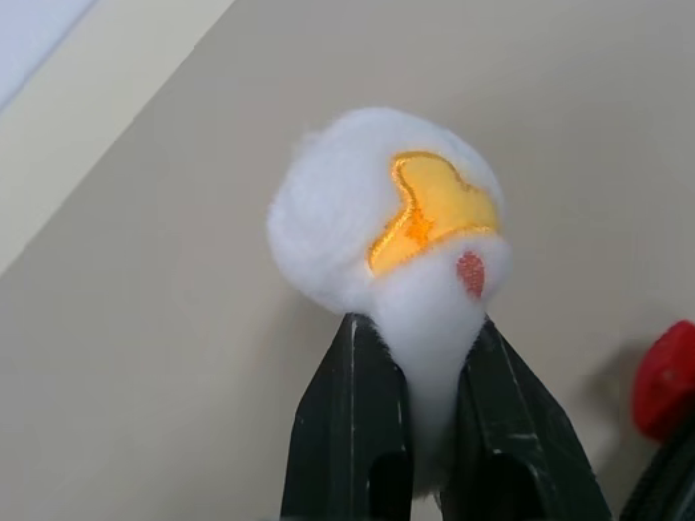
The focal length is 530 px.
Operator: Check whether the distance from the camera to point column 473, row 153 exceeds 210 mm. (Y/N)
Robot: N.
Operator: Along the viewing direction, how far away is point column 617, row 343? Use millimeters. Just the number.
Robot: 135
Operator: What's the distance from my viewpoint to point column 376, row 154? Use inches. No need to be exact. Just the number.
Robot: 3
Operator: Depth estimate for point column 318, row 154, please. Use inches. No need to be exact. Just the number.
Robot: 4
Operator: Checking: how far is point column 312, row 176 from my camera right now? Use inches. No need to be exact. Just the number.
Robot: 3
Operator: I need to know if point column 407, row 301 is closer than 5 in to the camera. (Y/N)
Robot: Y.
